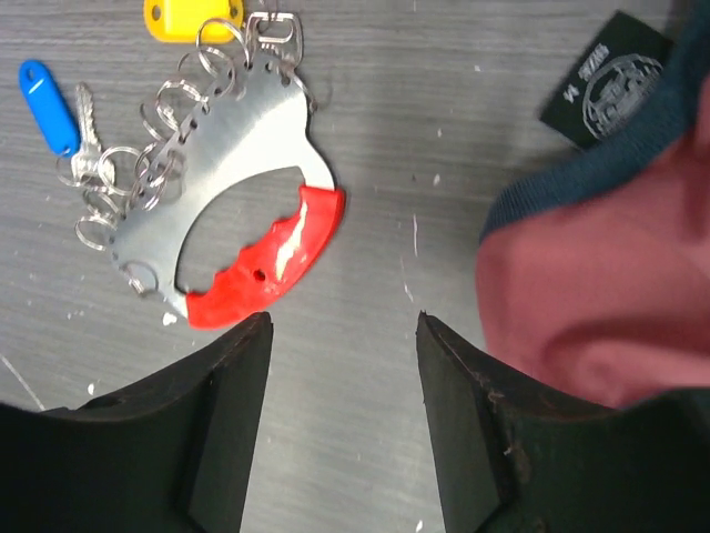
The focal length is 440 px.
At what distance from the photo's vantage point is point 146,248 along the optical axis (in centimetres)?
23.1

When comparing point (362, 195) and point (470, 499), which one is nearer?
point (470, 499)

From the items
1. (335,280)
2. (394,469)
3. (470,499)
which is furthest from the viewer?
(394,469)

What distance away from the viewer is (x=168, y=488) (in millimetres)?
67

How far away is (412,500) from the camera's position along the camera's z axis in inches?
9.29

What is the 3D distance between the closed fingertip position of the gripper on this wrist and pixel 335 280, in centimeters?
5.4

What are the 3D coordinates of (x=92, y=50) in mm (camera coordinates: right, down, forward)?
(-119, -102, 200)

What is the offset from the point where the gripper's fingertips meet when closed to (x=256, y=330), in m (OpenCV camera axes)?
(-0.025, -0.001, -0.022)

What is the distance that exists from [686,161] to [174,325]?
0.24 m

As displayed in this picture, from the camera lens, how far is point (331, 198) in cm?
18.1

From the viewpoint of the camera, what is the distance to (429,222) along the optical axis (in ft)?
0.58

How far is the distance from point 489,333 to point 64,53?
0.23 meters

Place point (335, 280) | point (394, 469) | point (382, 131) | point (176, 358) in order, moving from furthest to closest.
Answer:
point (176, 358) → point (394, 469) → point (335, 280) → point (382, 131)

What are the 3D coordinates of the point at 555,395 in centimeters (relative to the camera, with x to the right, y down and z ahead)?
(3.7, 2.2, 7.7)

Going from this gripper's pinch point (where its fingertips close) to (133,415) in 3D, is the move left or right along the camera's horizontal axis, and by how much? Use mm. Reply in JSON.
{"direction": "left", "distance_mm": 29}

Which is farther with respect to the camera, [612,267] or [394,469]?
[394,469]

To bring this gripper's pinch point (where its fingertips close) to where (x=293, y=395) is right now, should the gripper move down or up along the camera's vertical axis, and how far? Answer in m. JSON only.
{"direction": "down", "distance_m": 0.050}

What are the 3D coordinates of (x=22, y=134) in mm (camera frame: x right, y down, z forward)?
(-177, -74, 234)

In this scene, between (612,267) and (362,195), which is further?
(362,195)

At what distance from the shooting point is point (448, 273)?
182mm

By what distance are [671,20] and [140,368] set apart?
301mm

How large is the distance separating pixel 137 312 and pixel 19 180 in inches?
3.96

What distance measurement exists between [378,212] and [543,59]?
0.08 meters

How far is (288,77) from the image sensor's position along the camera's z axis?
17.3cm

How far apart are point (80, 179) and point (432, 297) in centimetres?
19.3

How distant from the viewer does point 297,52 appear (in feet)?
0.55

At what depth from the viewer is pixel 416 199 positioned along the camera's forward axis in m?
0.17
